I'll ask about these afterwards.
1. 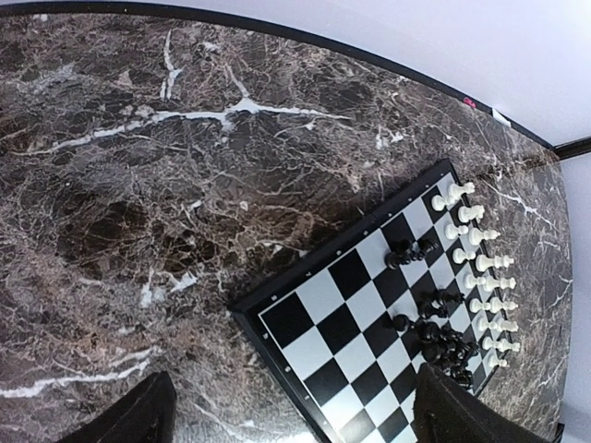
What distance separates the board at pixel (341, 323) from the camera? Around 24.0 centimeters.
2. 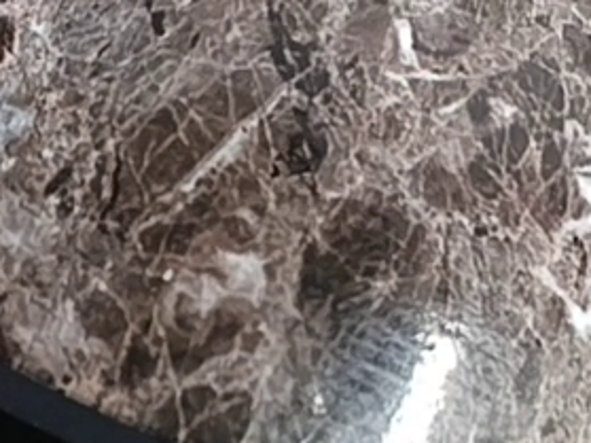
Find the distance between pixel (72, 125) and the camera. Around 13.0 centimeters.
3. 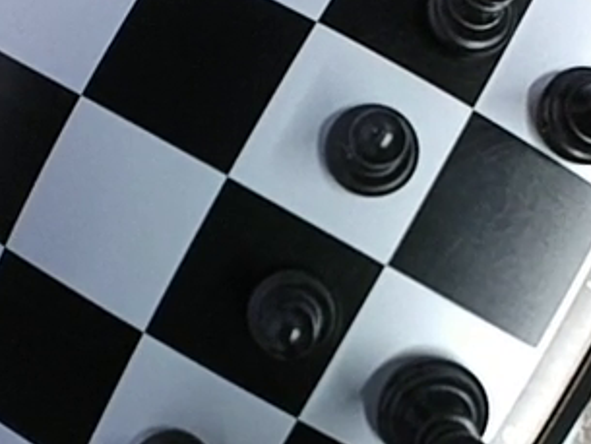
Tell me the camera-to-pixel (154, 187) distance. Around 11.6 centimeters.
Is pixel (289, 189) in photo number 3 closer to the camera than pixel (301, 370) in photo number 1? Yes.
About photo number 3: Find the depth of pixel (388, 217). Around 11.4 centimeters.
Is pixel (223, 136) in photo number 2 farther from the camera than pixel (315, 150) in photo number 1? No.
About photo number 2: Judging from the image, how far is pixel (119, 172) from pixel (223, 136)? Around 2.1 centimeters.
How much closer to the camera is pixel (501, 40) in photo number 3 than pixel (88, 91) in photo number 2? 2.3 centimeters.
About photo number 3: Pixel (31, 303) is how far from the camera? Around 11.7 centimeters.
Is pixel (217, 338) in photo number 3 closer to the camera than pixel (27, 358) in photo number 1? Yes.
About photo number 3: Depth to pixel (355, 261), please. Around 11.4 centimeters.
